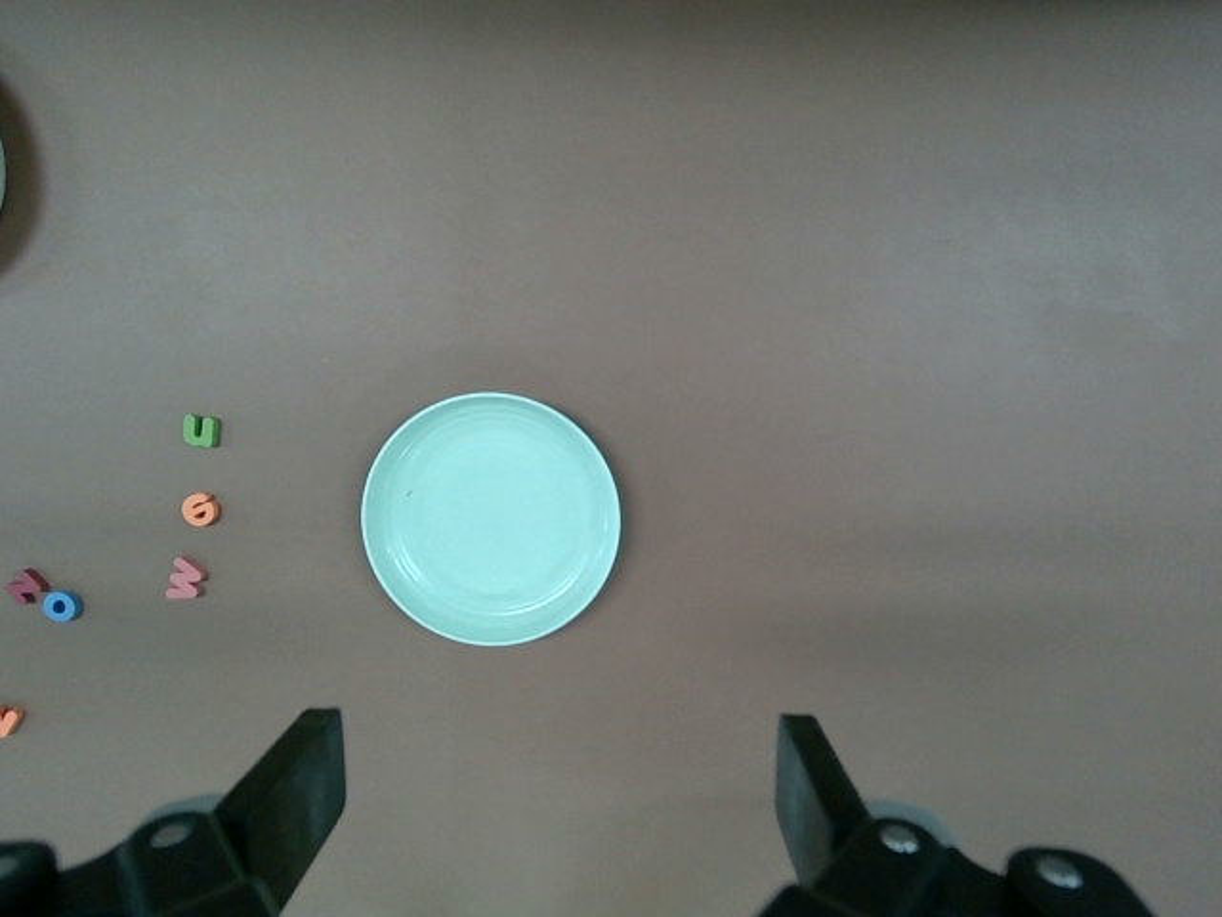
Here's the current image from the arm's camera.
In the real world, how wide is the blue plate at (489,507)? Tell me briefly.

It's about 199 mm across.

